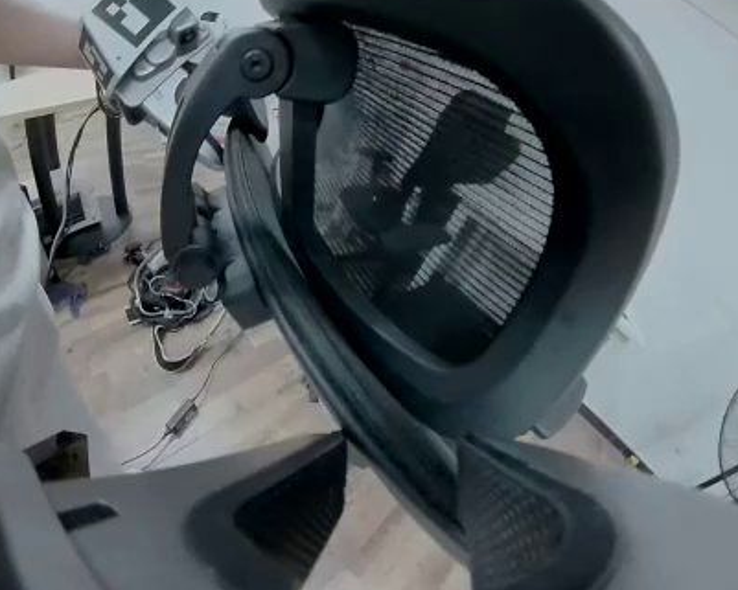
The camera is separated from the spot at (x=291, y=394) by 1.06 m.
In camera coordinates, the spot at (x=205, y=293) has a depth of 1.14 m.
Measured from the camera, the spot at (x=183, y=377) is 0.94 m away.
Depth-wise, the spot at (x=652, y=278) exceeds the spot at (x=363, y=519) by 0.13 m.
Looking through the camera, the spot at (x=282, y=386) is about 1.07 m away.
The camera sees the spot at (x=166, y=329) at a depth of 1.03 m.
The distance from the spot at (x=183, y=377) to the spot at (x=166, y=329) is 0.23 m.
